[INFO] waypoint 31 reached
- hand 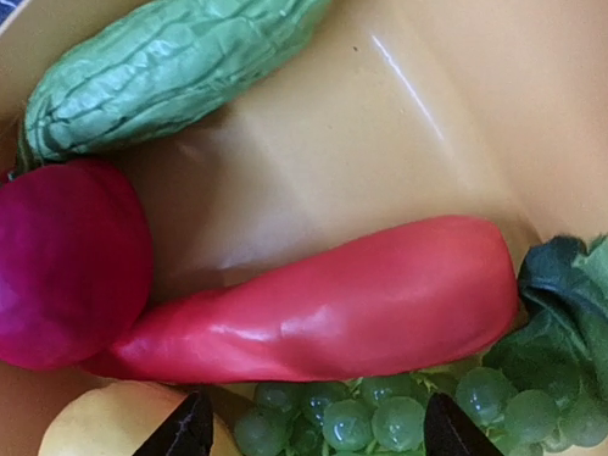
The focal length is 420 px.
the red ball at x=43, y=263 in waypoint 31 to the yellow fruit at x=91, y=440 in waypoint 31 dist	2.1 inches
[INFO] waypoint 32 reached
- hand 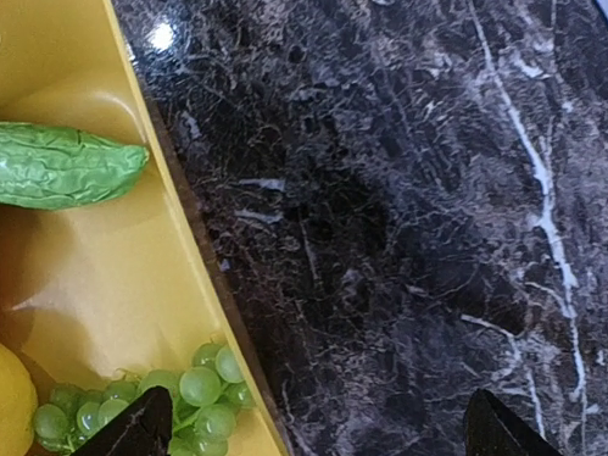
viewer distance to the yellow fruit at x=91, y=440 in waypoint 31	4.0 inches
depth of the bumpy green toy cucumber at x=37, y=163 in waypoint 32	6.2 inches
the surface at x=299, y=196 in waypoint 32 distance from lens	8.4 inches
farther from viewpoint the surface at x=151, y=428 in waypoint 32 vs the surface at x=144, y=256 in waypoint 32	the surface at x=144, y=256 in waypoint 32
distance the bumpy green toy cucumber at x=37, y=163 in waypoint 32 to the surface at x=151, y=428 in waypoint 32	5.2 inches
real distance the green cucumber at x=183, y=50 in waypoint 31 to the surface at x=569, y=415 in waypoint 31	6.4 inches
